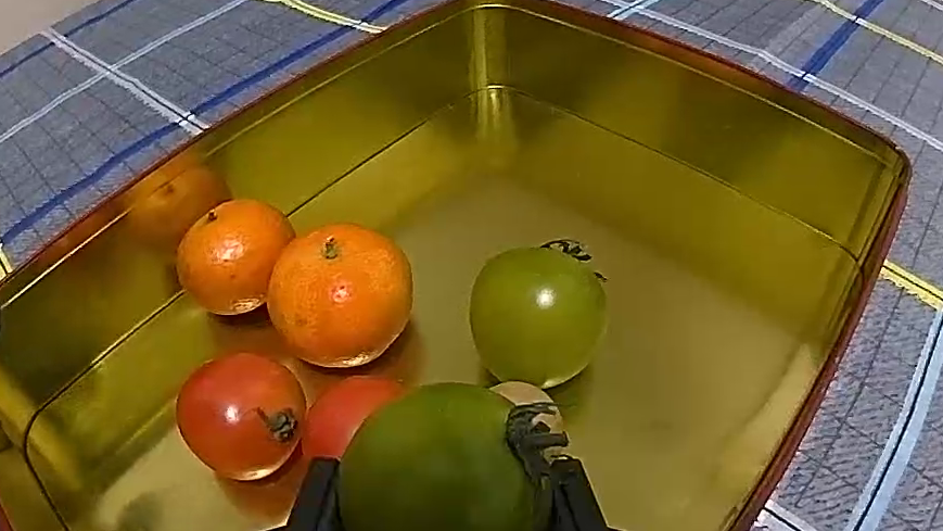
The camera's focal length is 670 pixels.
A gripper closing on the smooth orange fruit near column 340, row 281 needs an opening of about 4 cm.
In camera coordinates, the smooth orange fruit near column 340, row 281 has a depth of 17 cm.
